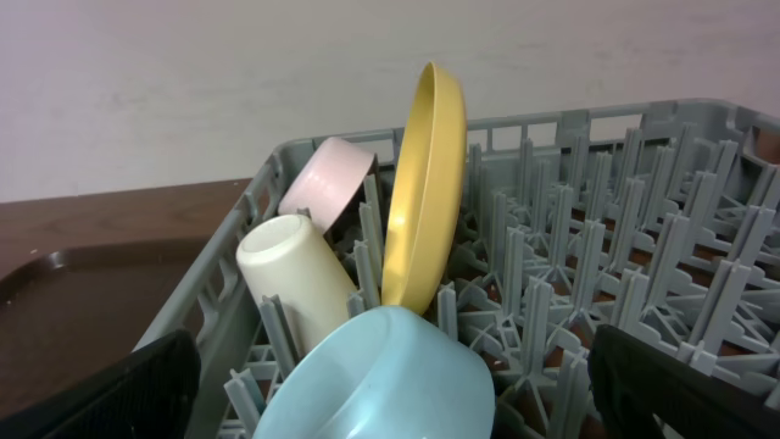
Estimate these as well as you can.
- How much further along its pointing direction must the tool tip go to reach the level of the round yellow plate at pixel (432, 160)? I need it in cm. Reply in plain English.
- In the gripper's forward direction, the gap from the tips to the round yellow plate at pixel (432, 160) measures 12.1 cm.
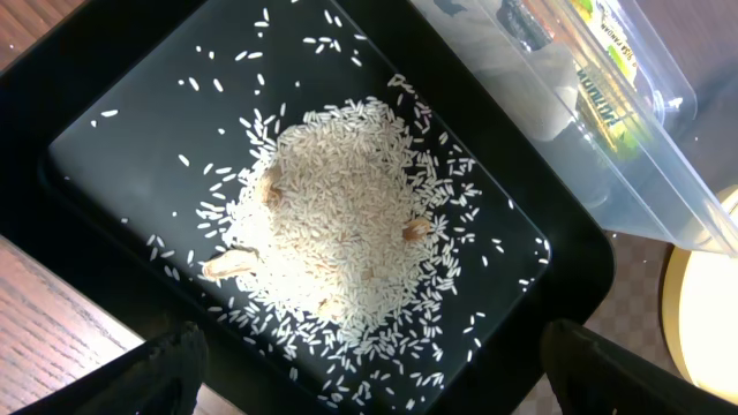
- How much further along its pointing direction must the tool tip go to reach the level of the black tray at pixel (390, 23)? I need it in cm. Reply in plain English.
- In the gripper's forward direction, the gap from the tips to the black tray at pixel (390, 23) measures 14.5 cm.
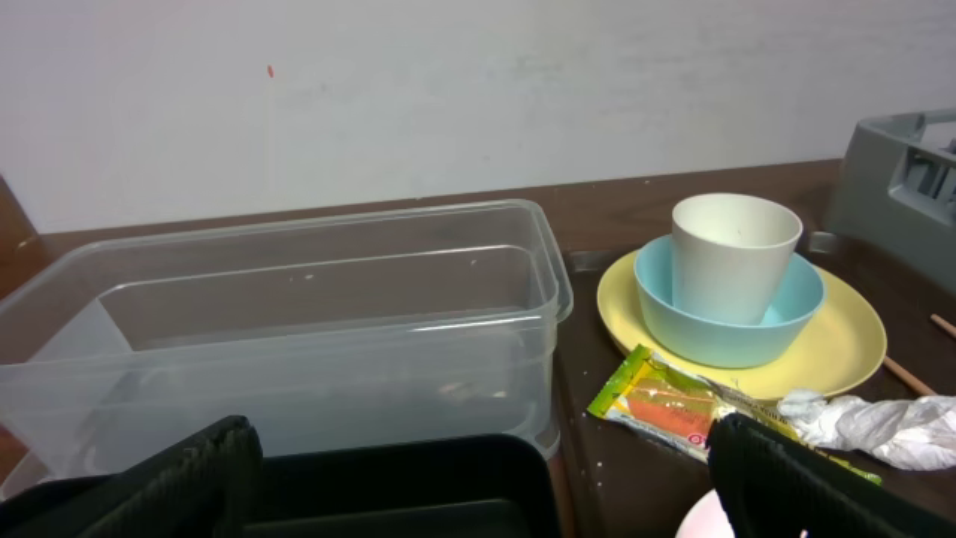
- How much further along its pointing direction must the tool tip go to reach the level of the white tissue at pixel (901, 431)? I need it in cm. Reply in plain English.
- In the gripper's forward direction, the gap from the tips to the white tissue at pixel (901, 431) measures 11.0 cm.
